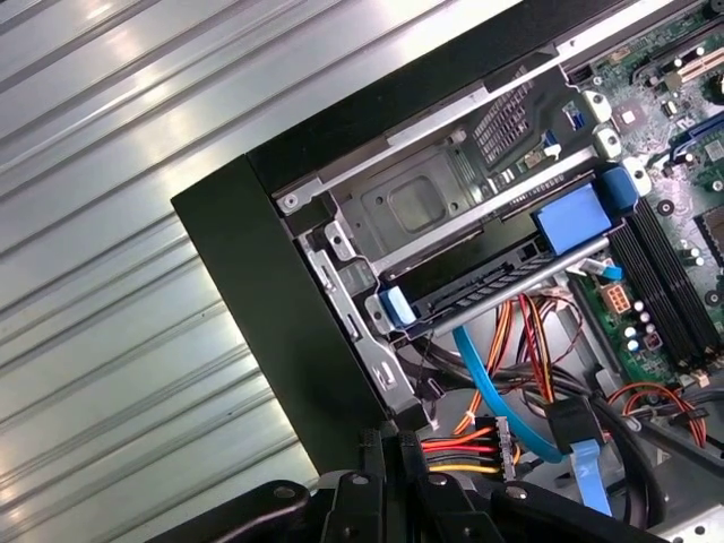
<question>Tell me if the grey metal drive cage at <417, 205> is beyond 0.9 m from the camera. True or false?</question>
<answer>False</answer>
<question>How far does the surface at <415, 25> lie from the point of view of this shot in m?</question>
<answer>0.347 m</answer>
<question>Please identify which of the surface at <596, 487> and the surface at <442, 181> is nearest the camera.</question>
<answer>The surface at <596, 487></answer>
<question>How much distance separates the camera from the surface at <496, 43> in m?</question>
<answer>0.172 m</answer>
